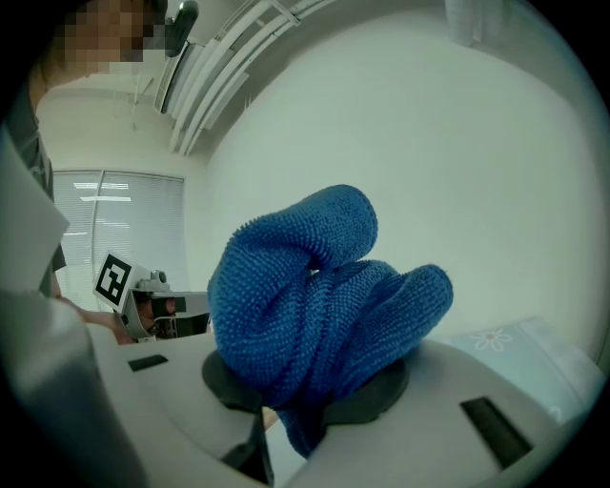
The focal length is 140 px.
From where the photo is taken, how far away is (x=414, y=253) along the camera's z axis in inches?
16.54

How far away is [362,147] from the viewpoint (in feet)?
1.637

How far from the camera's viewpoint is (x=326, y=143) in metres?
0.593

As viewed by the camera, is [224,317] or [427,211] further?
[427,211]

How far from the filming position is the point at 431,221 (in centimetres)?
38.2

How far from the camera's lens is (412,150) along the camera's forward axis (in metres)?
0.392

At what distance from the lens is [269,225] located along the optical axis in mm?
47

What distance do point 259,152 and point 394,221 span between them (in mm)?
947

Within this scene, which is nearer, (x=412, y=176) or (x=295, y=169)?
(x=412, y=176)

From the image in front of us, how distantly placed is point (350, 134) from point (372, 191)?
0.914 ft

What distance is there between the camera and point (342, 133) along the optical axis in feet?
1.777

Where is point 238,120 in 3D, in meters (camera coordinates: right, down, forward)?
(-0.681, -1.217, 1.103)

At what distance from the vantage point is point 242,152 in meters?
1.026

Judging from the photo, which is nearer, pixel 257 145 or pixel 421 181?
pixel 421 181

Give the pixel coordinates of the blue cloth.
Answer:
(314, 295)

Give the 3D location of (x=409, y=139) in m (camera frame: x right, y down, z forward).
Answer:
(0.371, -0.373, 0.391)

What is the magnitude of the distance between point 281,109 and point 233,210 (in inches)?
32.82

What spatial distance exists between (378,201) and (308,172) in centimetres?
36.4
